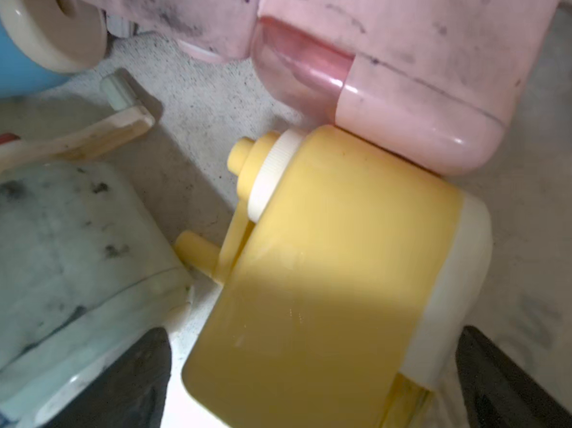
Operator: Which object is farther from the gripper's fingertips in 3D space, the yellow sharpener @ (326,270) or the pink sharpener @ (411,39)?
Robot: The pink sharpener.
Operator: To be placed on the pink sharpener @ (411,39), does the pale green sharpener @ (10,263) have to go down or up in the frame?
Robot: Up.
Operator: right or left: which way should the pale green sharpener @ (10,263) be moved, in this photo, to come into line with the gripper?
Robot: Right.
